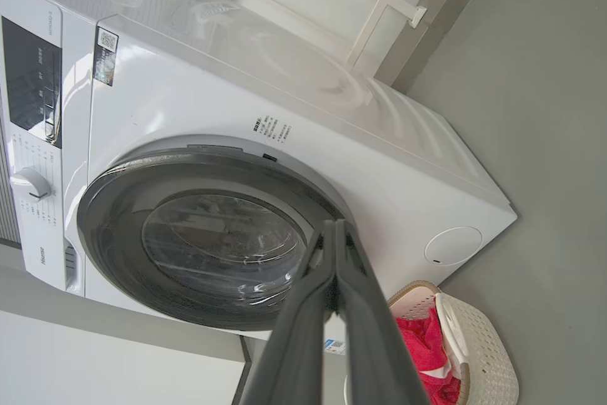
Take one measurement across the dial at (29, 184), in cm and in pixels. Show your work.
Physical size ≈ 5.3 cm
Edge pixels: (22, 169), (37, 201)
Apparent size = √((37 - 22)² + (201 - 169)²) = 35 px
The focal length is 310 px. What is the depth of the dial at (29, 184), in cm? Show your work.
Distance = focal length × physical size / apparent size = 310 × 5.3 / 35 = 46.9 cm
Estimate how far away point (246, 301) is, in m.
0.64
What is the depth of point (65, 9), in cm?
33.2
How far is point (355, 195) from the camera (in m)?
0.48
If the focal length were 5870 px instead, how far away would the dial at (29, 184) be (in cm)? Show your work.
Distance = focal length × physical size / apparent size = 5870 × 5.3 / 35 = 888.9 cm
